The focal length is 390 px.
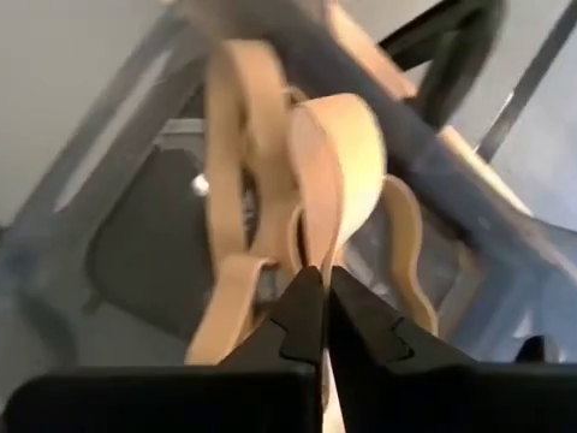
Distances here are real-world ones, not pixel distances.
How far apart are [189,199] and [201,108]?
1.61 inches

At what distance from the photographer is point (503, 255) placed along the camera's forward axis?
8.75 inches

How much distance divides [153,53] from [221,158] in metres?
0.054

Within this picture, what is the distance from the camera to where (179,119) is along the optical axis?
0.568ft

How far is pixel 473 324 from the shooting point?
229mm

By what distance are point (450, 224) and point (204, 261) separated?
134 mm

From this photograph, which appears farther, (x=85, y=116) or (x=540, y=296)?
(x=540, y=296)

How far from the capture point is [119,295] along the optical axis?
0.169m

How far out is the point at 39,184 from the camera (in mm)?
157

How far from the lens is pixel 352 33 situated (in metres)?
0.190

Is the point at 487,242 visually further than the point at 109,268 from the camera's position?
Yes

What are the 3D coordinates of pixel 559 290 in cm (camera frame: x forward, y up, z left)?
(22.9, -4.3, -15.9)

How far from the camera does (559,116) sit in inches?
53.73

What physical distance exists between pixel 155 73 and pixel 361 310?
14.2 cm

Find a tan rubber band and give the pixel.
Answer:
[334, 181]

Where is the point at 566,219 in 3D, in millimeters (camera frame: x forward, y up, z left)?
(1408, -11, -1005)

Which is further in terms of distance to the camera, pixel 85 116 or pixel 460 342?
pixel 460 342

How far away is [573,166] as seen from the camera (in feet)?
4.594
